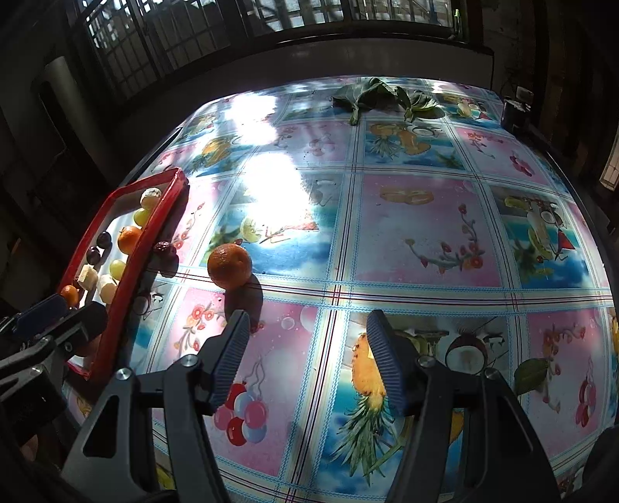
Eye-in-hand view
I want a half-size crop that excludes the part of the tray seen at 121,203. Which half do I discard, right or left? Format: JSON -> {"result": "left"}
If the goal is to get the tray seen at 121,203 nearer the photo's vertical midline, should I tap its right or left side? Format: JSON -> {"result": "left"}
